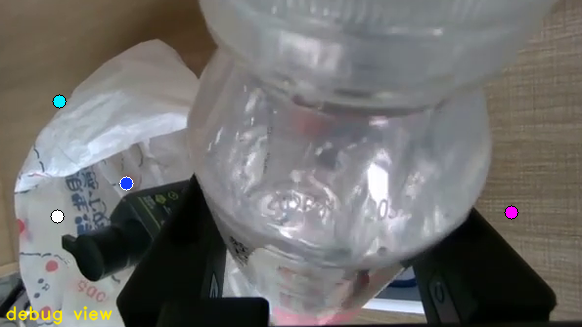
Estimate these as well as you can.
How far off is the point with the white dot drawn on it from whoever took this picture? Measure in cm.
34.6 centimetres
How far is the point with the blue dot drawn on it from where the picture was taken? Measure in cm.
34.6 centimetres
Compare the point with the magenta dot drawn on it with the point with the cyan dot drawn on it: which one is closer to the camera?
the point with the magenta dot drawn on it
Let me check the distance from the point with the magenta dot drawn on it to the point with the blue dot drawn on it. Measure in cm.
34.8 centimetres
